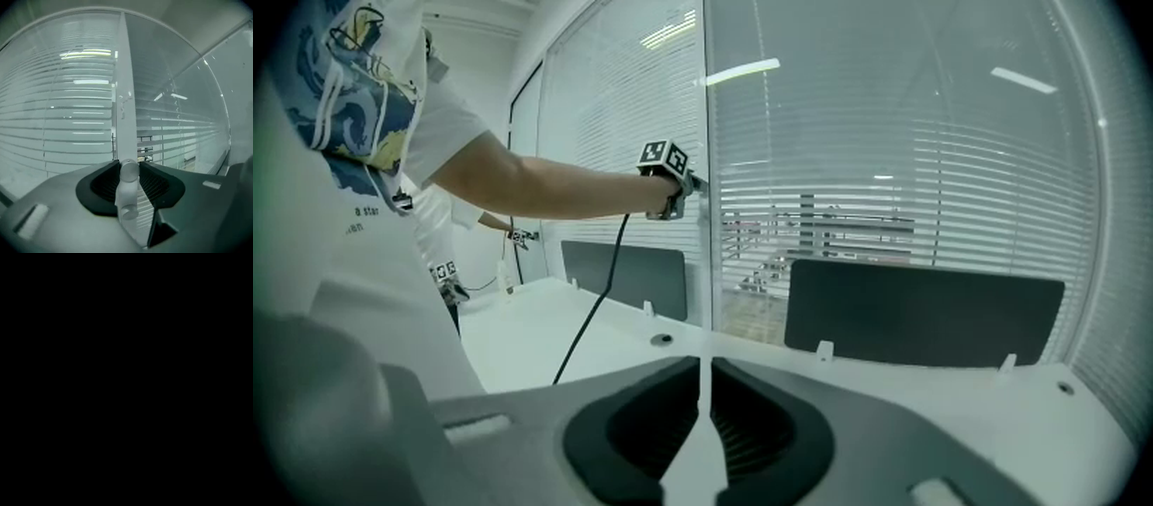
Of the surface at (x=138, y=102) and the white control knob at (x=129, y=174), the one nearer the lens is the white control knob at (x=129, y=174).
Looking at the surface at (x=174, y=156) and the surface at (x=76, y=125), the one further back is the surface at (x=174, y=156).
Relative to the camera, the surface at (x=111, y=83) sits at a depth of 16.9cm.
